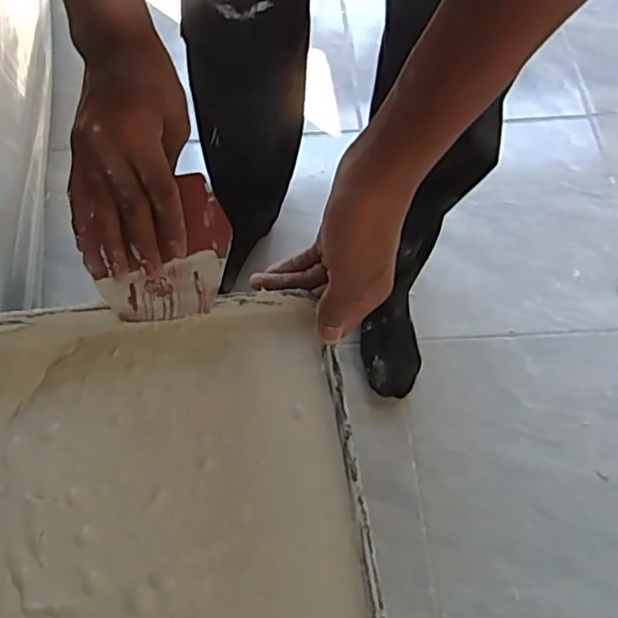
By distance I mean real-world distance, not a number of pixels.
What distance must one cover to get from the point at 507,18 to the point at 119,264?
263mm

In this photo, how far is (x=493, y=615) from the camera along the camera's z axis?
830 millimetres

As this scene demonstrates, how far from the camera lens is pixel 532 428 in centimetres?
91.8

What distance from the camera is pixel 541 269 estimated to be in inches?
40.47

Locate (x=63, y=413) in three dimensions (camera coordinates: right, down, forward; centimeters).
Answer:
(-17.2, 7.3, 39.2)

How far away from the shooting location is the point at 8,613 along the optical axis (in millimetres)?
343

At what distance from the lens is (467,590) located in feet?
2.763

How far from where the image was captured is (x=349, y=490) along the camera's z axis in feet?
1.269

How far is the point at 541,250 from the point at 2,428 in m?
0.885

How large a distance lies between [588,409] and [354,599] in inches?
26.80

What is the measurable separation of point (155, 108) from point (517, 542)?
2.469 feet

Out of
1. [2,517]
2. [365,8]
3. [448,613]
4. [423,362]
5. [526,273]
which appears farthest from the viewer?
[365,8]

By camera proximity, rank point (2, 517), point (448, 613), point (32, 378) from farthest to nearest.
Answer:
point (448, 613) → point (32, 378) → point (2, 517)

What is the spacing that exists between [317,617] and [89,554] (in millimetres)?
145

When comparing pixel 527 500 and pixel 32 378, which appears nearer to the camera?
pixel 32 378

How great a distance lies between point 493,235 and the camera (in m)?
1.060

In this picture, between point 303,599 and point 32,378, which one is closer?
point 303,599

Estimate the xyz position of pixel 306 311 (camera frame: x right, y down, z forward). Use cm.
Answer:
(-0.6, 0.2, 43.3)

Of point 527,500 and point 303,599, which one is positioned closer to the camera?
point 303,599

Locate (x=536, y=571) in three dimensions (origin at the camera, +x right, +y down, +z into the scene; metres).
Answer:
(0.284, 0.342, 0.848)

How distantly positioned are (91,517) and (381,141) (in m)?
0.296

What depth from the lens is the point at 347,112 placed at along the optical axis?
111.4cm

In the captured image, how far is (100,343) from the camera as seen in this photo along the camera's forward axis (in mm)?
412
